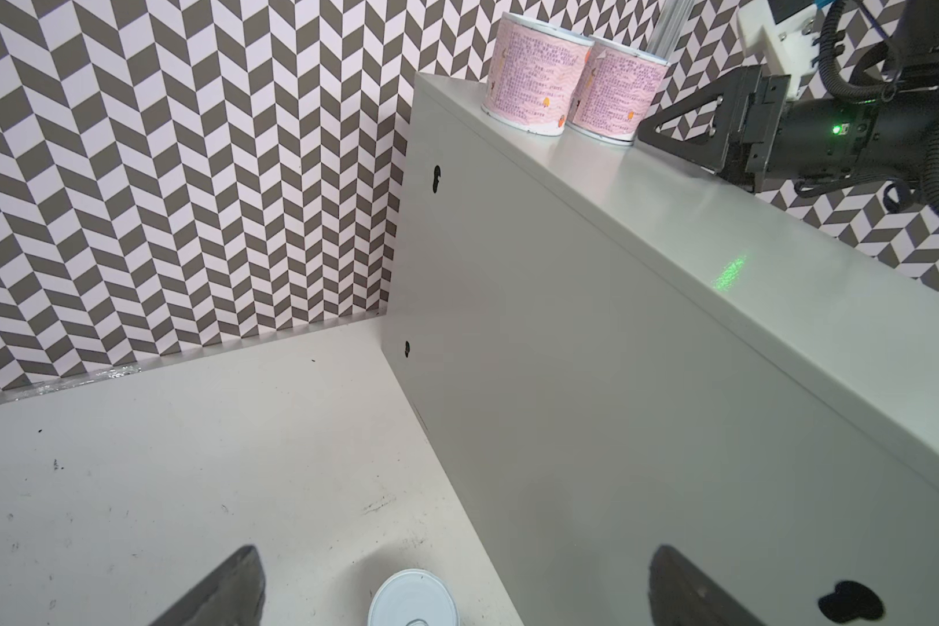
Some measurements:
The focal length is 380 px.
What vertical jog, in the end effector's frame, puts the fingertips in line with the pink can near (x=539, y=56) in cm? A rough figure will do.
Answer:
up by 14 centimeters
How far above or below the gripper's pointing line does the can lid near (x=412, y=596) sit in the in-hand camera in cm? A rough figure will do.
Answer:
down by 24 centimeters
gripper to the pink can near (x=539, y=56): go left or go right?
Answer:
right
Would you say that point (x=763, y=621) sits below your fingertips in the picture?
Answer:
yes
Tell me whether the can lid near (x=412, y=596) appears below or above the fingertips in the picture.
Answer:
below
